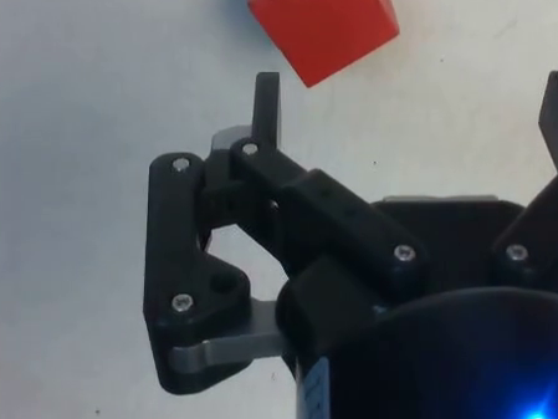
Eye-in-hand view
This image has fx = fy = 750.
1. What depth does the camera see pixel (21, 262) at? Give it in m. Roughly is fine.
Its depth is about 0.48 meters.
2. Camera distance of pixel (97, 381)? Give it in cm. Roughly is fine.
It's roughly 55 centimeters from the lens.
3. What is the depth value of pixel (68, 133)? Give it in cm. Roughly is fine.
42 centimeters, roughly.
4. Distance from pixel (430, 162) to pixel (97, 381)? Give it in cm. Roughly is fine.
Around 29 centimeters.
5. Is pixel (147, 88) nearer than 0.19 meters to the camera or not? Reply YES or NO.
NO
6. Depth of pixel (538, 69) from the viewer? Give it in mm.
Roughly 397 millimeters.
